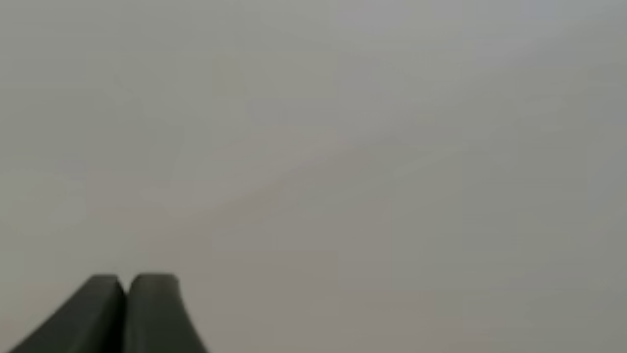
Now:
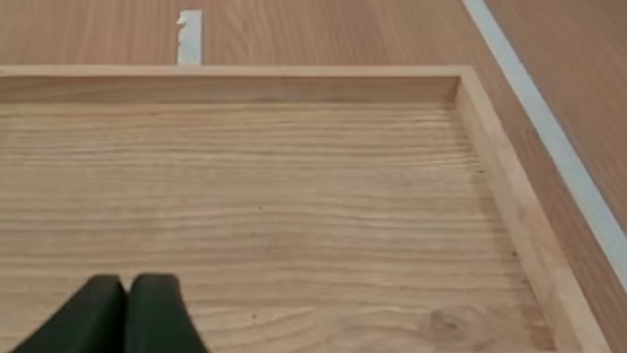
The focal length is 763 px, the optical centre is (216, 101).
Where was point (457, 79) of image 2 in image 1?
out of view
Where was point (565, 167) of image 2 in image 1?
out of view
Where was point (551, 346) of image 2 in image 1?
out of view
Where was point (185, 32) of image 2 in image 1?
out of view
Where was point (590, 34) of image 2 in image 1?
out of view
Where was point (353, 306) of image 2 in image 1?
out of view
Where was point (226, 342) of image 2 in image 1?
out of view
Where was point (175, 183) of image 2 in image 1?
out of view
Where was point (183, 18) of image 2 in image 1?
out of view
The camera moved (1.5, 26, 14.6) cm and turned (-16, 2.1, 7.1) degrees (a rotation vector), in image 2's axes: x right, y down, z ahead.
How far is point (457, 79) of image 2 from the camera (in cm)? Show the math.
Same point in image 1: out of view, so can't triangulate
Depth by eye ≈ 33.7 cm
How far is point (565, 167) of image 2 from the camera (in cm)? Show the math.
Same point in image 1: out of view, so can't triangulate
Depth by eye ≈ 32.2 cm
